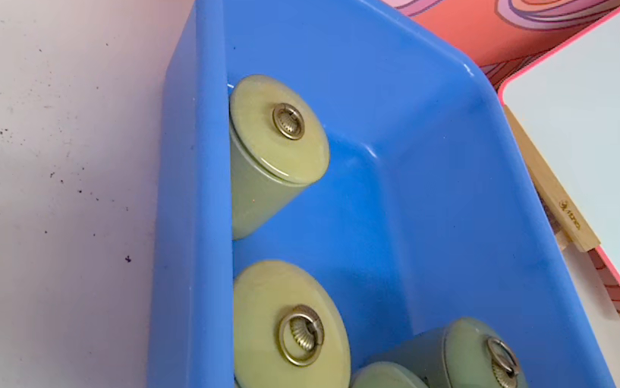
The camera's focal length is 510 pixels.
(1) Depth to pixel (95, 117), please. Use mm.
Solution: 351 millimeters
(2) Let me check the distance from pixel (46, 113) to pixel (549, 386). Use mm.
Solution: 394 millimeters
(3) the depth at pixel (516, 266), in mm?
Solution: 432 millimeters
(4) How far is pixel (103, 294) to pixel (445, 53), in mm?
Solution: 354 millimeters
(5) I need to know which is nearer the camera, pixel (46, 113) or pixel (445, 53).
Solution: pixel (46, 113)
(6) Pixel (103, 294) closer than pixel (378, 324)? Write 1 for yes and 0 for no.
Solution: 1
